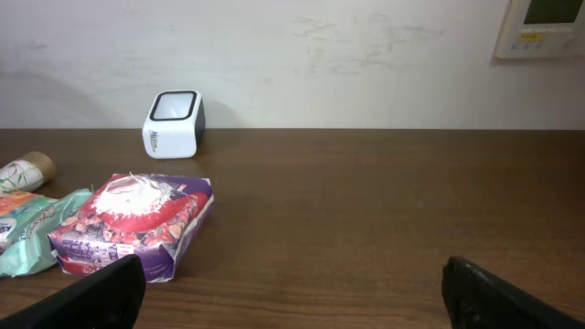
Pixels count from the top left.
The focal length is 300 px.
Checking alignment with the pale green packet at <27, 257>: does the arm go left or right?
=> Looks like left.
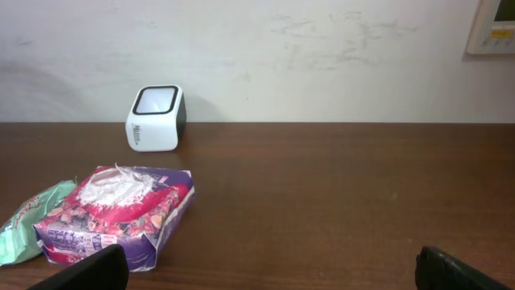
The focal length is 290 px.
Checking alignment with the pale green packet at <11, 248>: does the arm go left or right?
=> Looks like left.
